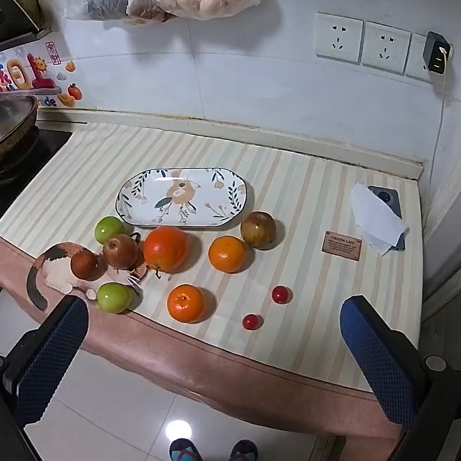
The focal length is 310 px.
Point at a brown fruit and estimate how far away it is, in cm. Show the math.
Position in the image: (258, 228)
Endpoints: (258, 211), (258, 248)
Size in the image = 248 - 211 = 37 px
True size ≈ 6.3 cm
Depth = focal length * true size / size in the image = 310 * 6.3 / 37 = 52.8 cm
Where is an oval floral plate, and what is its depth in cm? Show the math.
Position in the image: (189, 197)
Endpoints: (116, 198), (246, 197)
Size in the image = sqrt((246 - 116)^2 + (198 - 197)^2) = 130 px
True size ≈ 27.5 cm
Depth = focal length * true size / size in the image = 310 * 27.5 / 130 = 65.6 cm
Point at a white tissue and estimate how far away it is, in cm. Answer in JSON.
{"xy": [379, 224], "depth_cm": 51.5}
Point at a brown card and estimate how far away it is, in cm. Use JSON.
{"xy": [335, 244], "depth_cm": 53.4}
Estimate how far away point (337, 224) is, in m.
0.560
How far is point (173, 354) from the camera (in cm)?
44.1
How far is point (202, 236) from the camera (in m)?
0.579
